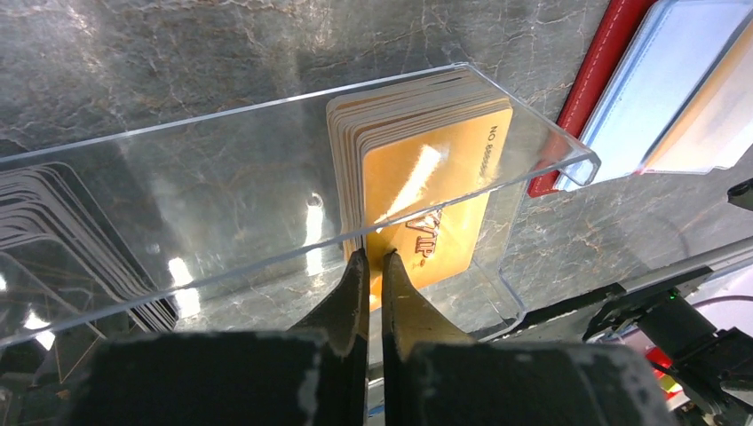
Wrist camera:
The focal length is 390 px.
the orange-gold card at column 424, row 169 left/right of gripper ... right
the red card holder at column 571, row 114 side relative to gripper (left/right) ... right
